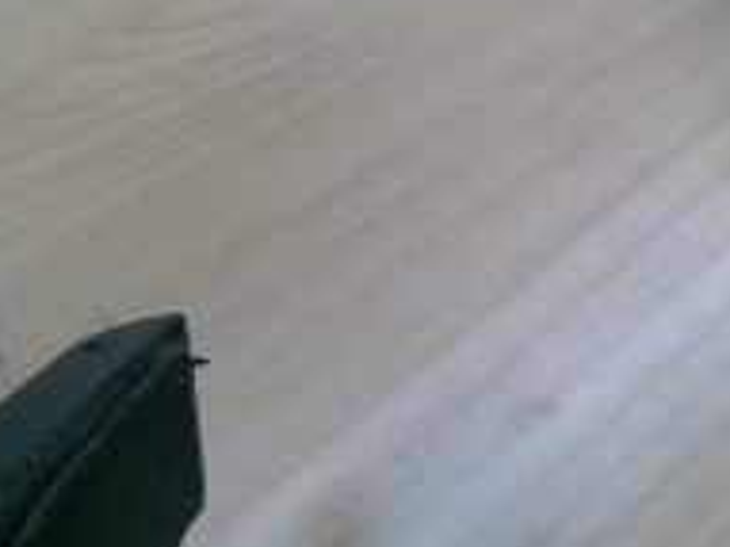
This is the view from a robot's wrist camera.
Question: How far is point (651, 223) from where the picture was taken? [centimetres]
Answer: 15.9 cm.

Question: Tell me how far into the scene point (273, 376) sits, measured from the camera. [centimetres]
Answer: 15.6 cm.

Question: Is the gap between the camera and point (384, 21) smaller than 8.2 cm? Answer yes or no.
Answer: No.

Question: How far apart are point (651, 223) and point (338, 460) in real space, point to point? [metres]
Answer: 0.076 m.

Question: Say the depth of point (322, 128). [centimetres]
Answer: 17.8 cm.

